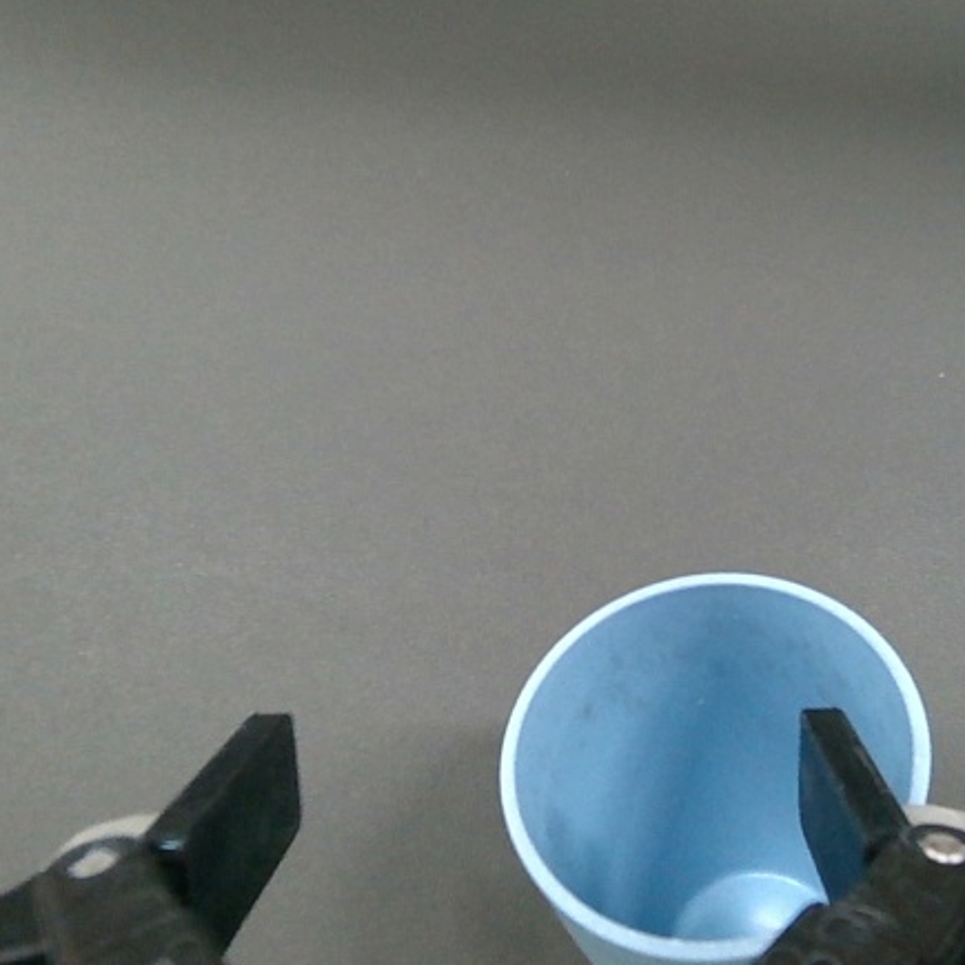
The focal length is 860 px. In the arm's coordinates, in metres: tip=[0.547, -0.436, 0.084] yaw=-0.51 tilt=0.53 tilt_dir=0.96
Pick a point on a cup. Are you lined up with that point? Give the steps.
Cup: at (651, 748)
Going straight down, the gripper lands at: (552, 773)
Gap right in the image ≈ 0.023 m
Gap up in the image ≈ 0.007 m
Image right, in the arm's axes = (cos(yaw), sin(yaw)) = (cos(-0.51), sin(-0.51)) = (0.873, -0.488)
Image up, in the arm's axes = (-sin(yaw), cos(yaw)) = (0.488, 0.873)
Move = gap right · image right + gap up · image up = 0.023 · (0.873, -0.488) + 0.007 · (0.488, 0.873) = (0.023, -0.005) m
Goal = tip + move = (0.547, -0.436) + (0.023, -0.005) = (0.570, -0.441) m
Distance to move = √(0.023² + (-0.005)²) = 0.024 m
Lined up (within 0.02 m)? 0.024 ≥ 0.02, so no
